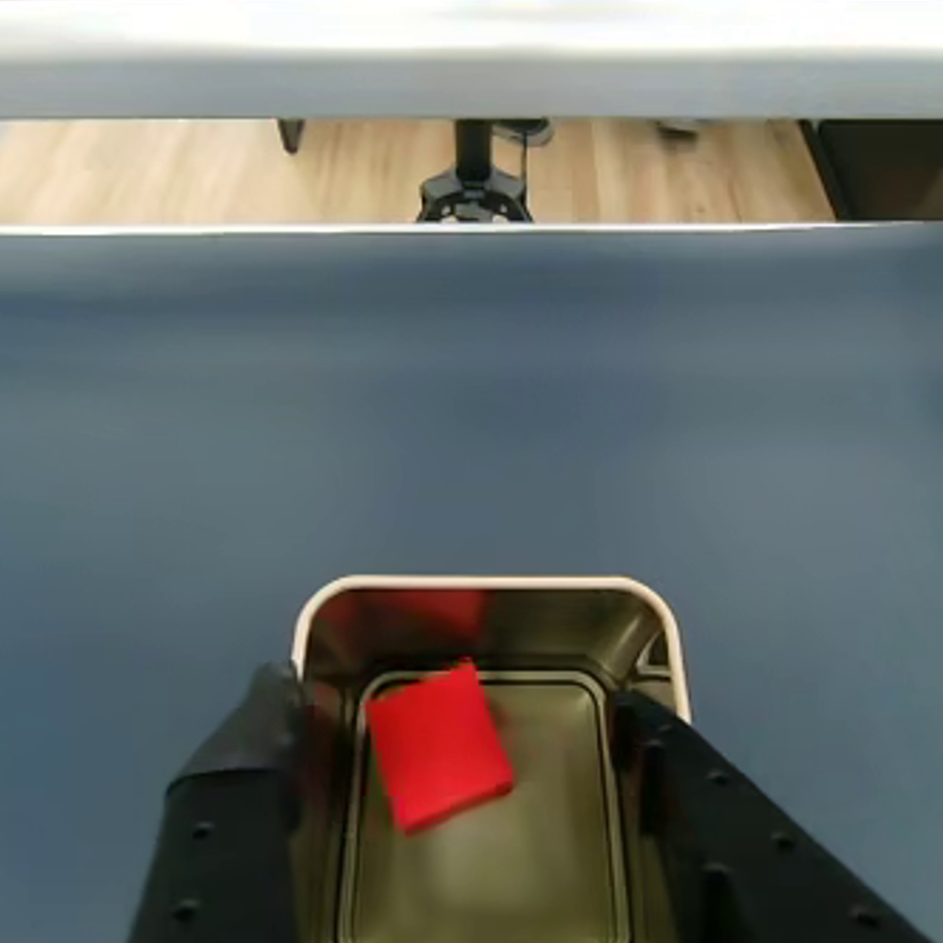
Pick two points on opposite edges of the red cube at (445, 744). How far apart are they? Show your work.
Actual size ≈ 3.4 cm
Edge pixels: (377, 769), (497, 726)
Size in the image = √((497 − 377)² + (769 − 726)²) = 127 px
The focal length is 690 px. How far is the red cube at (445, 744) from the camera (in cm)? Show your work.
Distance from the camera = focal length × actual size ÷ size in the image = 690 × 3.4 ÷ 127 = 18.5 cm
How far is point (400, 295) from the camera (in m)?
0.30
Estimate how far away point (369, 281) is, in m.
0.30
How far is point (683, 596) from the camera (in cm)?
24.1
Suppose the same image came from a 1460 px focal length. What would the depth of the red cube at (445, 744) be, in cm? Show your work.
Distance from the camera = focal length × actual size ÷ size in the image = 1460 × 3.4 ÷ 127 = 39.1 cm
